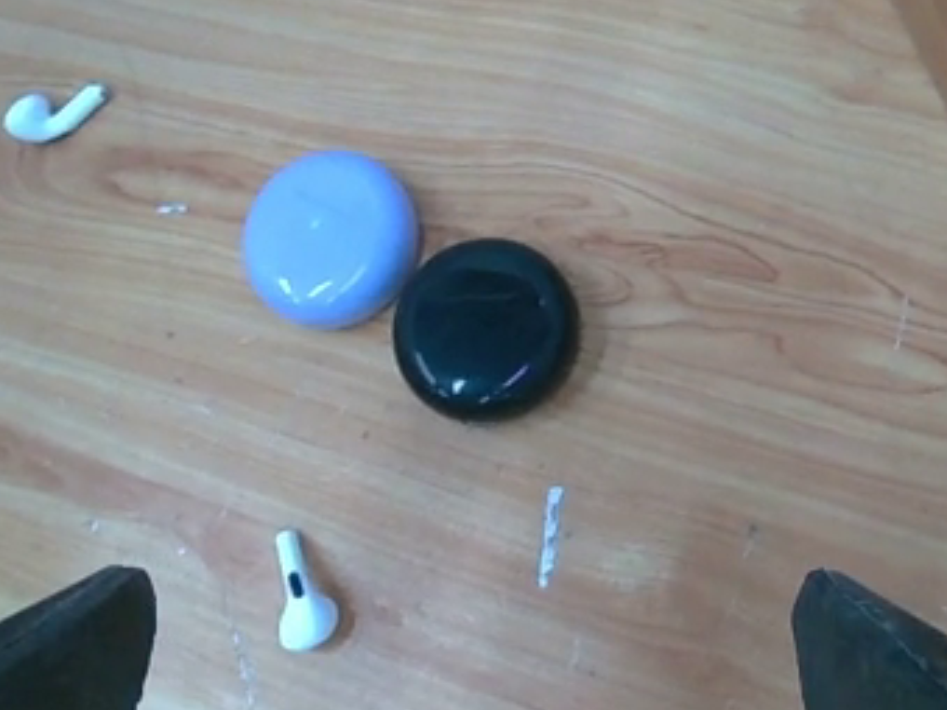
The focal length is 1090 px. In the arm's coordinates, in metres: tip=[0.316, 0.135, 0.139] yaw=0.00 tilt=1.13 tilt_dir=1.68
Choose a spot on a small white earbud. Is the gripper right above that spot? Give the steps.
Small white earbud: at (32, 121)
Spot straight below the gripper: (605, 663)
Offset right in the image ≈ -0.177 m
Offset up in the image ≈ 0.168 m
Image right, in the arm's axes = (cos(yaw), sin(yaw)) = (cos(0.00), sin(0.00)) = (1.000, 0.000)
Image up, in the arm's axes = (-sin(yaw), cos(yaw)) = (0.000, 1.000)
Move = offset right × image right + offset up × image up = -0.177 × (1.000, 0.000) + 0.168 × (0.000, 1.000) = (-0.177, 0.168) m
Target = tip + move = (0.316, 0.135) + (-0.177, 0.168) = (0.139, 0.303) m
Length of the move = √((-0.177)² + 0.168²) = 0.244 m
Lined up (within 0.02 m)? 0.244 ≥ 0.02, so no
